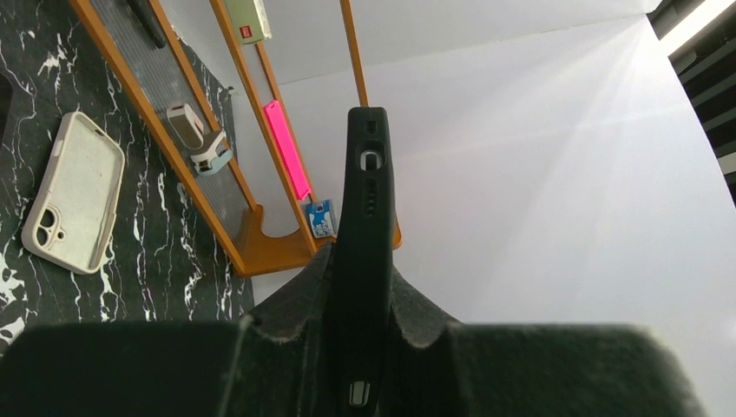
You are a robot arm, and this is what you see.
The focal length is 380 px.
Work out whether the rack or the black case near x=366, y=200 is the more distant one.
A: the black case
B: the rack
B
Do you know how wide the beige case near x=75, y=191 is?
A: 40.1 centimetres
B: 13.5 centimetres
C: 7.8 centimetres
D: 23.2 centimetres
C
Along the viewing direction, how far away is the beige case near x=75, y=191?
A: 143.3 centimetres
B: 70.7 centimetres
C: 34.9 centimetres
C
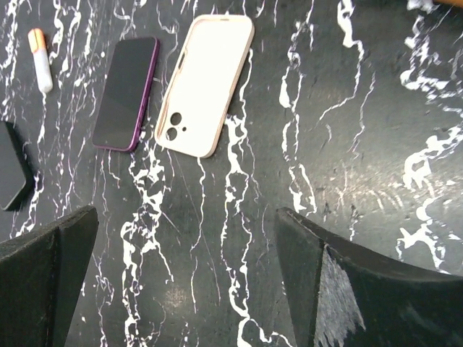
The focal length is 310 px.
Work out whether the phone or the case is the more distant one.
A: the case
B: the phone
B
